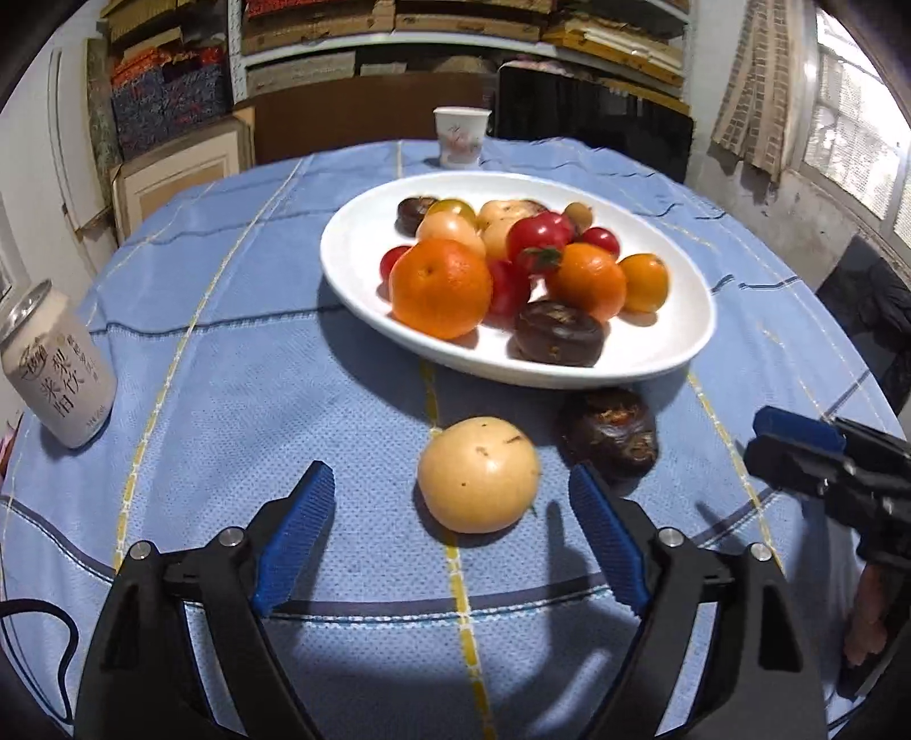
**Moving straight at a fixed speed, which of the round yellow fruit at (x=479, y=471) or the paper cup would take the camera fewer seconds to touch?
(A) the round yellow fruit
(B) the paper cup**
A

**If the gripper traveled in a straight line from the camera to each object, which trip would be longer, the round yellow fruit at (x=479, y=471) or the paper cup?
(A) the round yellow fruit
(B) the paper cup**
B

